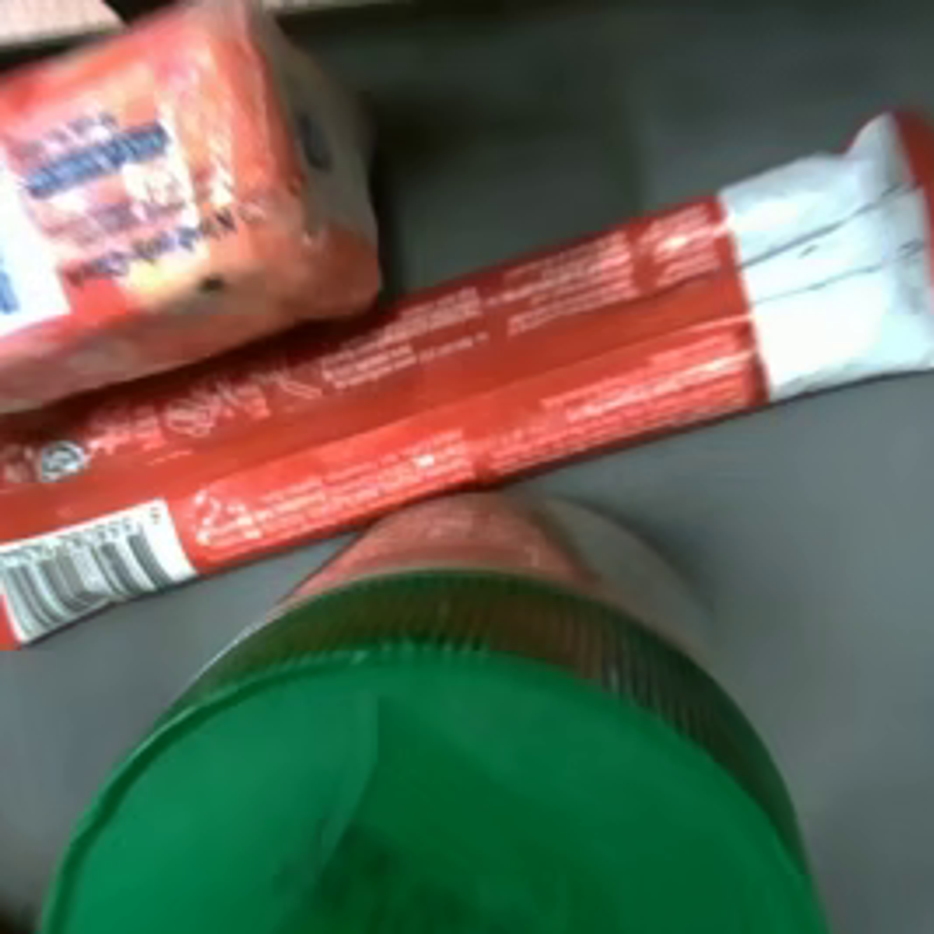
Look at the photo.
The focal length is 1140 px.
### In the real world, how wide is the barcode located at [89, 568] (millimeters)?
Roughly 13 mm

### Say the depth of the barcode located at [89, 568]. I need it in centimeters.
Roughly 16.2 cm

